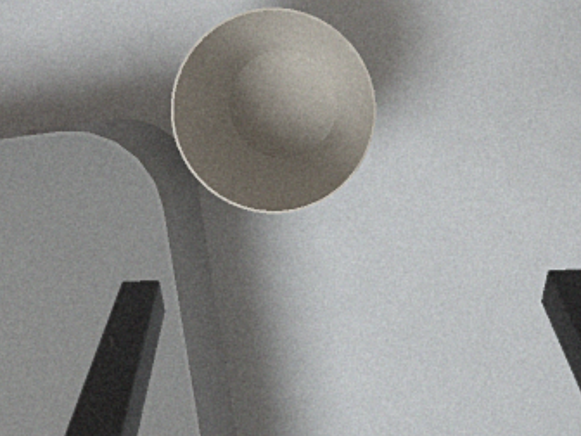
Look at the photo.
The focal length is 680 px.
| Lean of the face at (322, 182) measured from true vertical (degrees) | 9 |
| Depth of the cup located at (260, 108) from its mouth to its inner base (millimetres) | 59 |
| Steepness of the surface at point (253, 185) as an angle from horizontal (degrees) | 78 |
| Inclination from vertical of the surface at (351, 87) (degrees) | 17 |
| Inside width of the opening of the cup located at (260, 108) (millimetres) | 79 |
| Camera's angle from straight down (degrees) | 13 |
